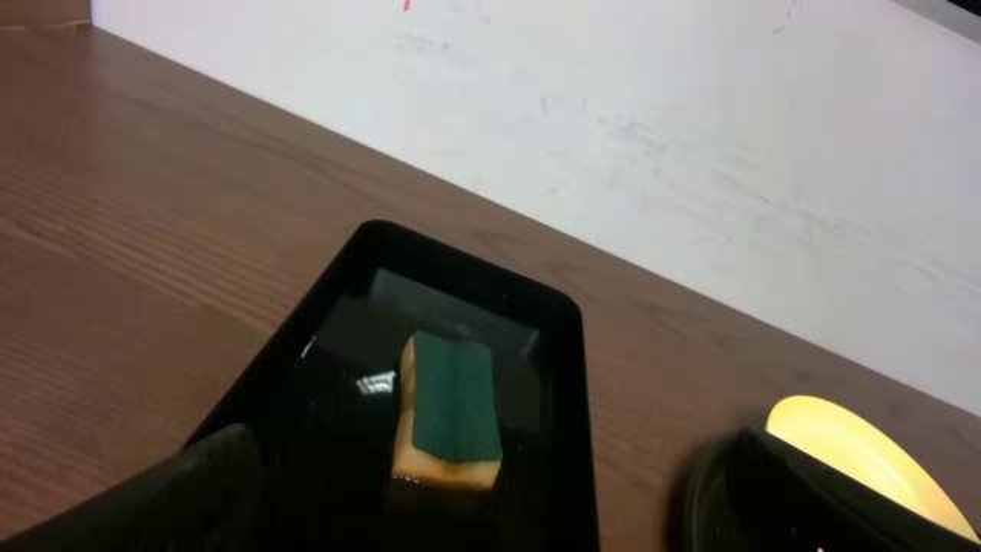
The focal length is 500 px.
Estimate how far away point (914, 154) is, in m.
0.53
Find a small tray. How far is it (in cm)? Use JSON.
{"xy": [311, 397], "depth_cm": 28.8}
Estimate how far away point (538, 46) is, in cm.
52.8
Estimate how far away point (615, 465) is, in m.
0.34
